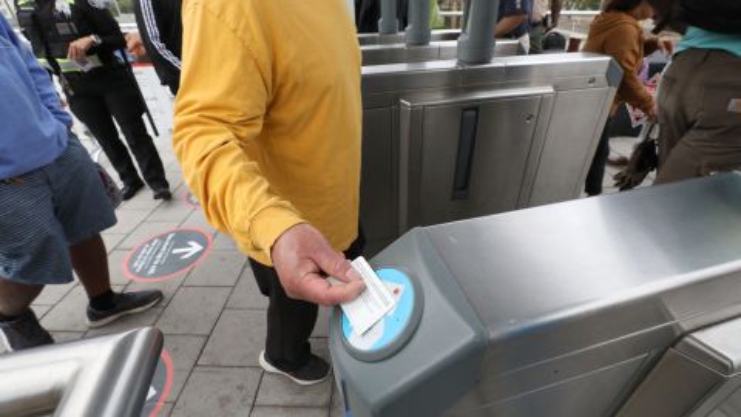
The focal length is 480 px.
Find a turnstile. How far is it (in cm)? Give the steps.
Pixel: (479, 138)
Edges: (362, 175), (612, 94)
Apparent size = sqrt((612 - 362)^2 + (175 - 94)^2) = 263 px
Actual size ≈ 78.4 cm
Depth = focal length * actual size / apparent size = 480 * 78.4 / 263 = 143.1 cm
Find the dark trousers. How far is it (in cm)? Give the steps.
Pixel: (290, 315)
Edges: (275, 365), (358, 232)
Apparent size = sqrt((358 - 275)^2 + (365 - 232)^2) = 157 px
Actual size ≈ 40.6 cm
Depth = focal length * actual size / apparent size = 480 * 40.6 / 157 = 124.1 cm
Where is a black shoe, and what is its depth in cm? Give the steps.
Pixel: (124, 306)
Edges: (88, 320), (161, 292)
Apparent size = sqrt((161 - 88)^2 + (320 - 292)^2) = 78 px
Actual size ≈ 26.7 cm
Depth = focal length * actual size / apparent size = 480 * 26.7 / 78 = 164.3 cm
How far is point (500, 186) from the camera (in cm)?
155.1
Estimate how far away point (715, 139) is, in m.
1.16
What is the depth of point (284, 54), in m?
0.81
